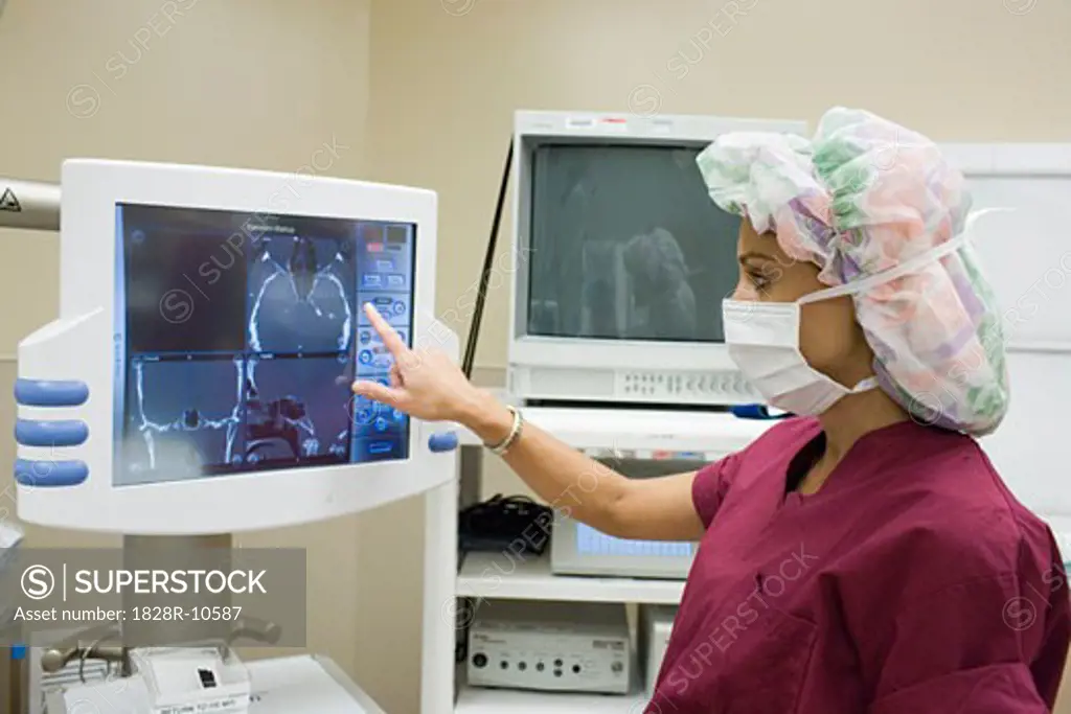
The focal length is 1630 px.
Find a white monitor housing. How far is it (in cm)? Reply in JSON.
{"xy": [225, 352], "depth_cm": 156.7}
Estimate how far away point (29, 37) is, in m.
2.09
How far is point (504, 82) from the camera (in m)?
2.51
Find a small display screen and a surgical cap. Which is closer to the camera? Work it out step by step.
Small display screen: at (254, 342), depth ≈ 158.8 cm
Surgical cap: at (878, 232), depth ≈ 143.9 cm
Comparison: 143.9 < 158.8
Closer: surgical cap
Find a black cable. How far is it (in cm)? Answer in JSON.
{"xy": [487, 269], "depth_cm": 232.7}
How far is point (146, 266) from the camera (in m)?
1.50
